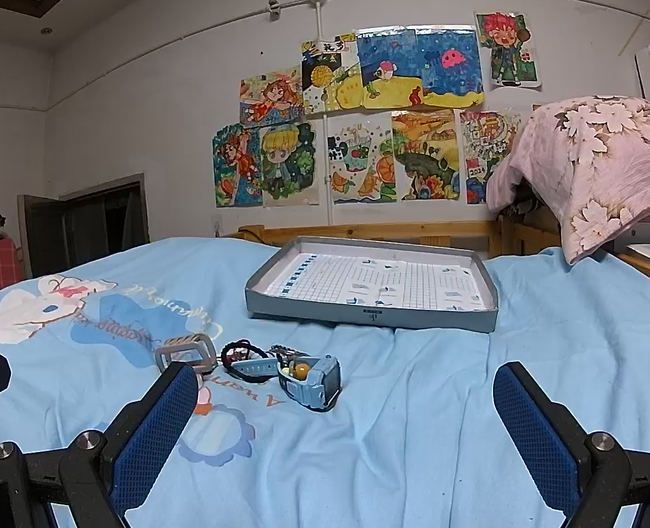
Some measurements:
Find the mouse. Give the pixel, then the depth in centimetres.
No mouse in this image.

i need the depth for the shallow grey tray near (x=374, y=315)
[centimetres]
43.2

Give the depth of pixel (x=278, y=4) relative to the camera. [centimetres]
129.1

how far apart pixel (x=444, y=3) and the pink floral cloth near (x=620, y=154)
[centimetres]
111.7

What is the Euclidean distance between pixel (x=193, y=417) and pixel (x=110, y=166)? [centimetres]
199.7

